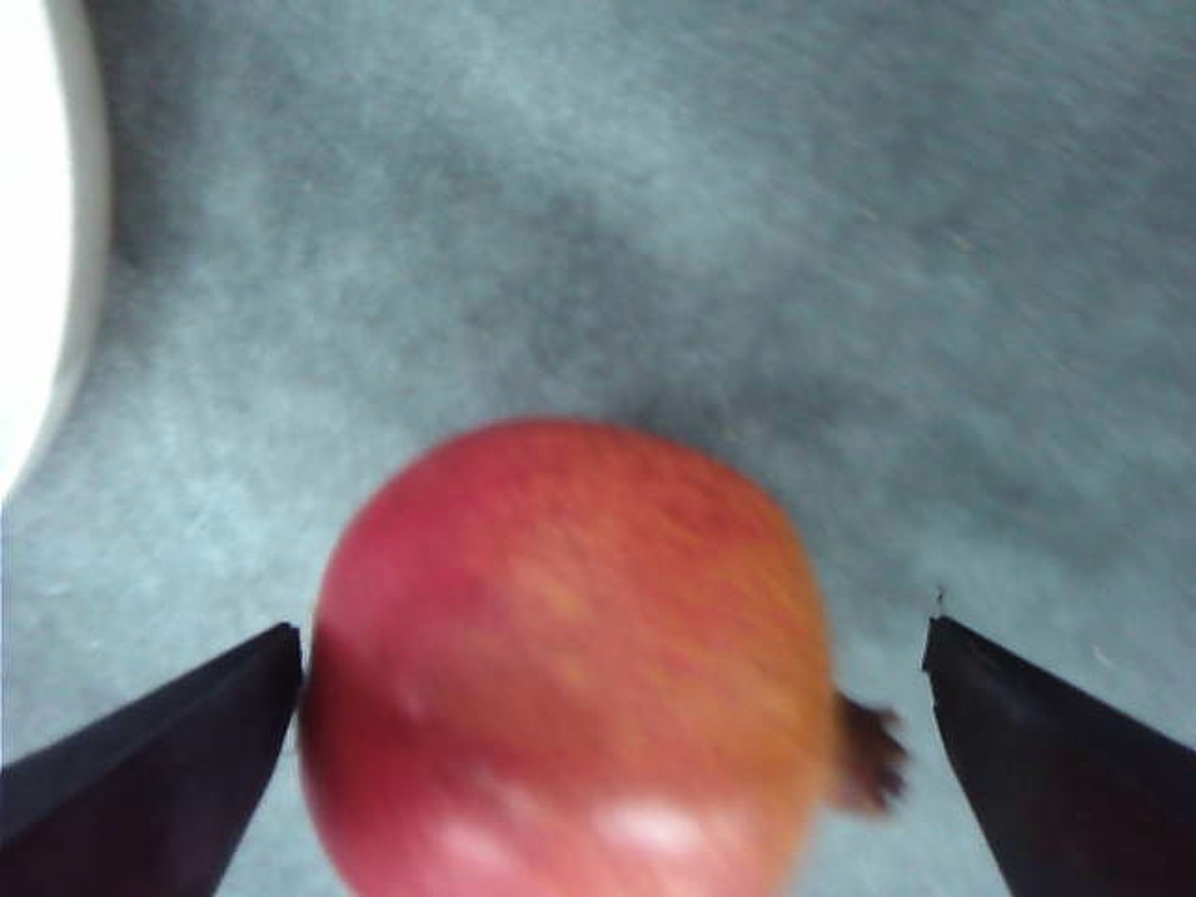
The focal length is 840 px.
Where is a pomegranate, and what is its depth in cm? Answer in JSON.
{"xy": [561, 654], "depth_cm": 9.7}
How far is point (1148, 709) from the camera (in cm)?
14.9
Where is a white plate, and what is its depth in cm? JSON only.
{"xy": [38, 225], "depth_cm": 14.9}
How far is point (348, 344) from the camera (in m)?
0.159
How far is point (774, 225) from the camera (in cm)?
13.8
